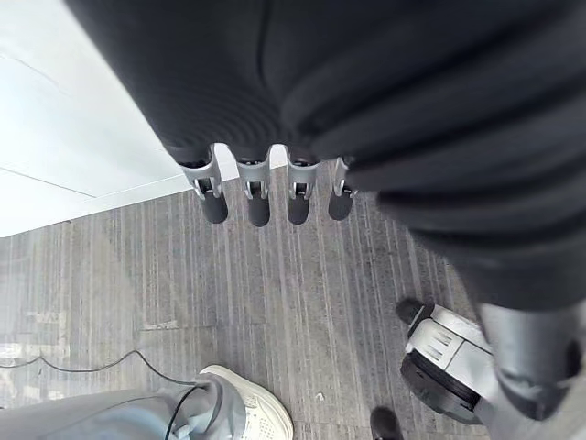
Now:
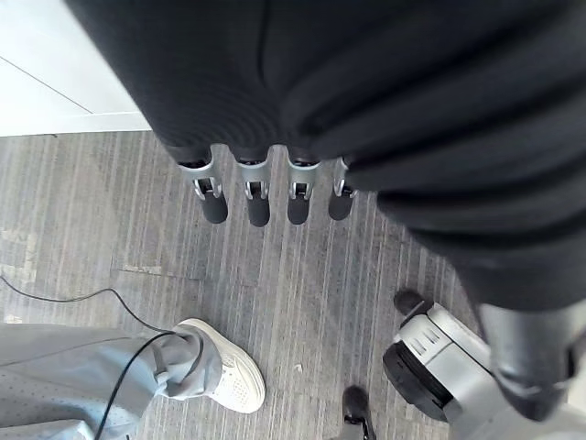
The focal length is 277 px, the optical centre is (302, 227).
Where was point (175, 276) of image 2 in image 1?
[190, 327]
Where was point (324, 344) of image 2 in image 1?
[339, 368]
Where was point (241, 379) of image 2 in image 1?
[266, 418]
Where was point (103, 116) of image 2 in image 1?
[105, 196]
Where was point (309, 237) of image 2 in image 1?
[303, 266]
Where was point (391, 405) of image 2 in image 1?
[419, 420]
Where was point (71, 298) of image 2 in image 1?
[103, 365]
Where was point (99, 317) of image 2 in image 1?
[129, 379]
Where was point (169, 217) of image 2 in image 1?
[176, 273]
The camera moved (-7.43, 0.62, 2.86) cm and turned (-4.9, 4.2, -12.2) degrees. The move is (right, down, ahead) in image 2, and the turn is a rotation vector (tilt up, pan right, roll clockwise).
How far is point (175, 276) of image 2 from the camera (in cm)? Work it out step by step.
Match in image 1: (190, 327)
Lens distortion: small
Without the rotation = (190, 327) rotated by (4.9, -4.2, 12.2) degrees = (152, 276)
Disparity in x = 152 - 175 = -23 px
Pixels from centre = 152 - 302 = -150 px
Depth = (focal length * move right - pixels from centre * move ahead) / disparity = (277 * (-7.43) - (-150) * 2.86) / (-23) = (-2058.11 - (-429)) / (-23) = -1629.11 / (-23) = 70.8 cm
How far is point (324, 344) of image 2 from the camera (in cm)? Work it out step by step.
Match in image 1: (339, 368)
Lens distortion: small
Without the rotation = (339, 368) rotated by (4.9, -4.2, 12.2) degrees = (291, 341)
Disparity in x = 291 - 324 = -33 px
Pixels from centre = 291 - 302 = -11 px
Depth = (focal length * move right - pixels from centre * move ahead) / disparity = (277 * (-7.43) - (-11) * 2.86) / (-33) = (-2058.11 - (-31.46)) / (-33) = -2026.65 / (-33) = 61.4 cm
